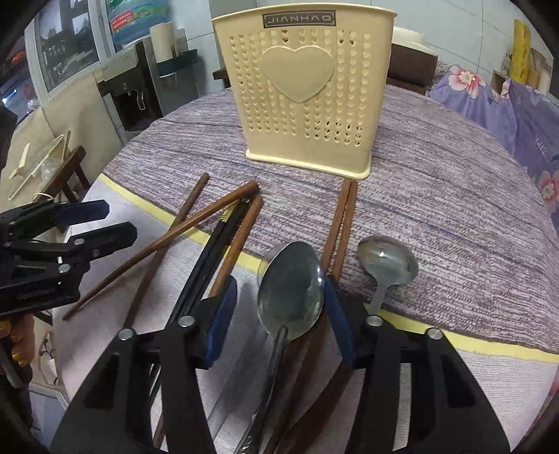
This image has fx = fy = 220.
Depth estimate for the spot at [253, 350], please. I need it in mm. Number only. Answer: 110
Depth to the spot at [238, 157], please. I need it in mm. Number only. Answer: 227
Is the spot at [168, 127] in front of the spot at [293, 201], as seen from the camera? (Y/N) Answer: N
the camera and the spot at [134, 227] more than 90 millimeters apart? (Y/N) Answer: Y
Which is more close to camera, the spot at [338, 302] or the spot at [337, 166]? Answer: spot at [338, 302]
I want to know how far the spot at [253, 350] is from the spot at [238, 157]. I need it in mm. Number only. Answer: 192
